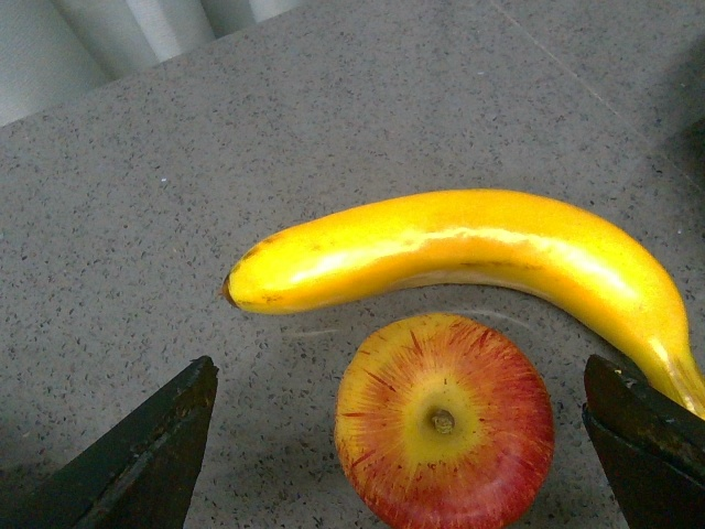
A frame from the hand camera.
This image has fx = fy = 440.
The red apple at column 445, row 420 is how far from the camera?
122mm

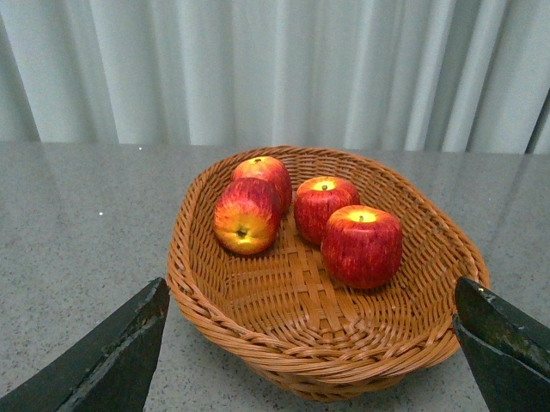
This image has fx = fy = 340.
The spot at column 441, row 208 is how far from the camera?
467mm

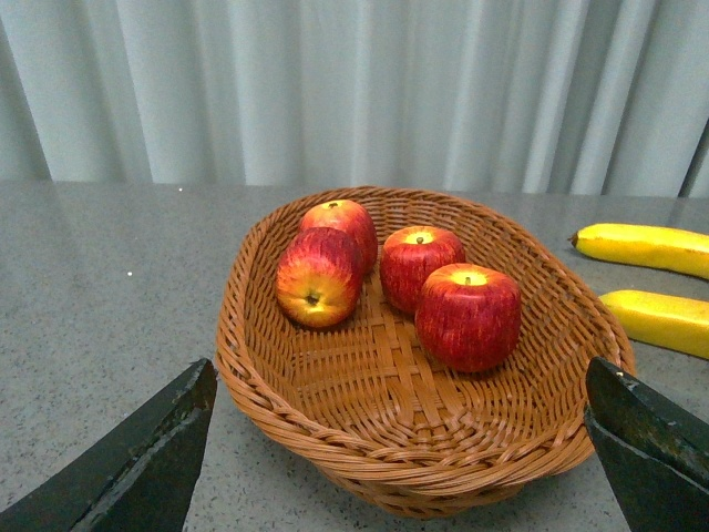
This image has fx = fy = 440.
The apples at column 468, row 315 is how far from the camera?
271mm

